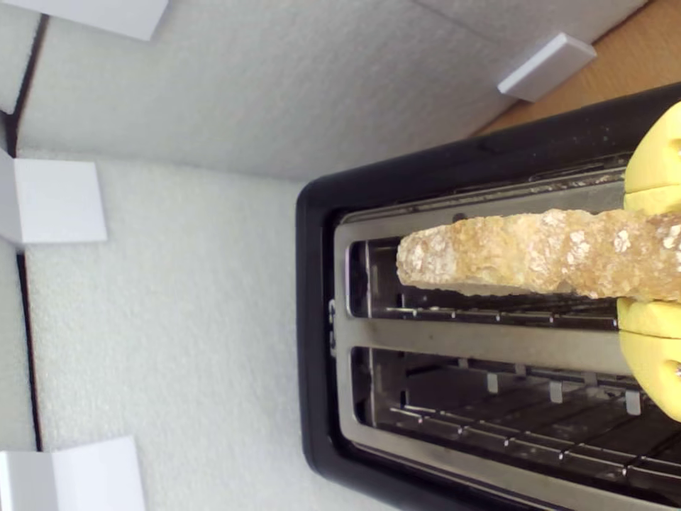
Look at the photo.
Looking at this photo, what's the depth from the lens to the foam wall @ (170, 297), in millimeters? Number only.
426

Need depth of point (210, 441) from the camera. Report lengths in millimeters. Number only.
400

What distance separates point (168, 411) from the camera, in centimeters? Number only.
39.1

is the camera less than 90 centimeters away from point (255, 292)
yes

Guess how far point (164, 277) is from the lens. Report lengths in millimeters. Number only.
430

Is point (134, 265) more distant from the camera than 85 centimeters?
no

